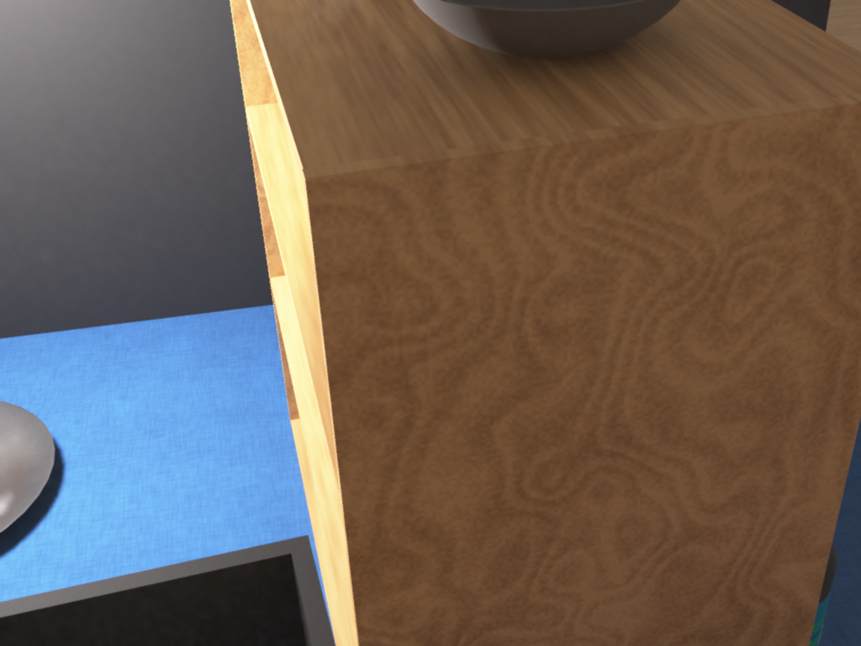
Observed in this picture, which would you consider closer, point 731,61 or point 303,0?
point 731,61

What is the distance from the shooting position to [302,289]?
65.0cm

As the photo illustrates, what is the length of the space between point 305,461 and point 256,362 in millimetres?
194

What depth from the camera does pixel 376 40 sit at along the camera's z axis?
51.9 cm

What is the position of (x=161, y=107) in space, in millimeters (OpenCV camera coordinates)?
(-283, -227, 1133)

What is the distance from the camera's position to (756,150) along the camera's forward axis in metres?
0.43

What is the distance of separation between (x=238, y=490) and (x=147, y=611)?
0.31m

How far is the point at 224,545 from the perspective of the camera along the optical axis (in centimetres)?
95.2

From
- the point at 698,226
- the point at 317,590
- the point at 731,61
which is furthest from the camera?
the point at 317,590

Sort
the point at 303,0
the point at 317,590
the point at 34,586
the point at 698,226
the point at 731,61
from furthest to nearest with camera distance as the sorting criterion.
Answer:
the point at 34,586, the point at 317,590, the point at 303,0, the point at 731,61, the point at 698,226

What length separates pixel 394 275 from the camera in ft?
1.39

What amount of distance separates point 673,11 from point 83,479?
0.74 metres

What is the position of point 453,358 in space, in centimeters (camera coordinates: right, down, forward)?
(1.0, 1.5, 45.1)

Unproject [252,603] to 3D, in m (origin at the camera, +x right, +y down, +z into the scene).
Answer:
(-0.119, 0.187, 0.720)

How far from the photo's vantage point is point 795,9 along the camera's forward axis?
119.6cm

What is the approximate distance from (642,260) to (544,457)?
105 millimetres

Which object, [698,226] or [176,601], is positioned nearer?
[698,226]

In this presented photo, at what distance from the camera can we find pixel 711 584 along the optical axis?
569mm

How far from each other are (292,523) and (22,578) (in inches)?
9.24

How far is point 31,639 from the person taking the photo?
2.249ft

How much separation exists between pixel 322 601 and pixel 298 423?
0.42 meters

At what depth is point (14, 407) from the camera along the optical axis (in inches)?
43.15

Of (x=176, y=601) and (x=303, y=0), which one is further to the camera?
(x=176, y=601)
